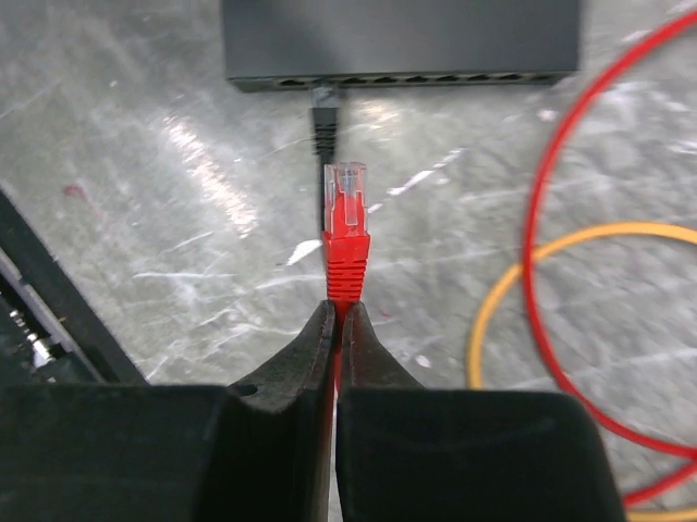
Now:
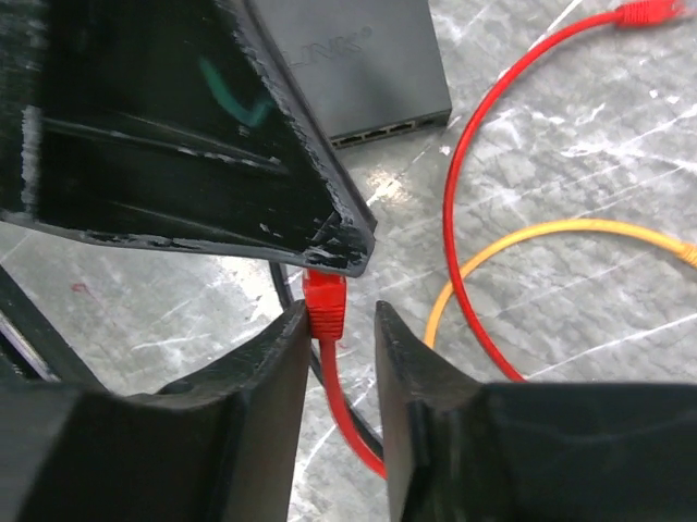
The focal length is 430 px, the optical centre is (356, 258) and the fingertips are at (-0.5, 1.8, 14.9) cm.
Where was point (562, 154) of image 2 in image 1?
[668, 148]
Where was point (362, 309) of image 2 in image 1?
[413, 277]
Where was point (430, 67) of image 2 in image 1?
[566, 14]
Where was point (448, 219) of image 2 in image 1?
[533, 196]
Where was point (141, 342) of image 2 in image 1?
[146, 269]
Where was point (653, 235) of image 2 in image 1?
out of view
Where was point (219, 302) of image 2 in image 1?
[248, 241]
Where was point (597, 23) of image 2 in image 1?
out of view
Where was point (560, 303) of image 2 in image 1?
[621, 308]
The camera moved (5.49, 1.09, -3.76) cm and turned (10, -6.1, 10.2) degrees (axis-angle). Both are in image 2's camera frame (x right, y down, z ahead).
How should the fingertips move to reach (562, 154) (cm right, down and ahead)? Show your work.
Same point in image 1: (668, 148)
Lens distortion: small
Corrected for the turn = (668, 148) rotated by (-10, 6.1, -10.2) degrees = (709, 160)
Parallax in x = 709 − 562 = 147 px
Pixels from centre = 709 − 356 = 353 px
Depth = (focal length × move right − pixels from centre × move ahead) / parallax = (430 × 5.49 − 353 × (-3.76)) / 147 = (2360.7 − (-1327.28)) / 147 = 3687.98 / 147 = 25.1 cm
Right of the camera = (x − centre x) × depth / focal length = (562 − 356) × 25.1 / 430 = 12.0 cm
Down from the camera = (y − centre y) × depth / focal length = (154 − 258) × 25.1 / 430 = -6.1 cm
Offset = (right, down, depth) − fingertips = (12.0, -6.1, 25.1) − (-0.5, 1.8, 14.9) = (12.5, -7.9, 10.2) cm
If I closed now, would that point be between the fingertips? no
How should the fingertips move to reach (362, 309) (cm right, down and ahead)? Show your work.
Same point in image 1: (413, 277)
Lens distortion: small
Corrected for the turn = (413, 277) rotated by (-10, 6.1, -10.2) degrees = (472, 339)
Parallax in x = 472 − 362 = 110 px
Pixels from centre = 472 − 356 = 116 px
Depth = (focal length × move right − pixels from centre × move ahead) / parallax = (430 × 5.49 − 116 × (-3.76)) / 110 = (2360.7 − (-436.16)) / 110 = 2796.86 / 110 = 25.4 cm
Right of the camera = (x − centre x) × depth / focal length = (362 − 356) × 25.4 / 430 = 0.4 cm
Down from the camera = (y − centre y) × depth / focal length = (309 − 258) × 25.4 / 430 = 3.0 cm
Offset = (right, down, depth) − fingertips = (0.4, 3.0, 25.4) − (-0.5, 1.8, 14.9) = (0.9, 1.2, 10.5) cm
If I closed now, would that point be between the fingertips? no
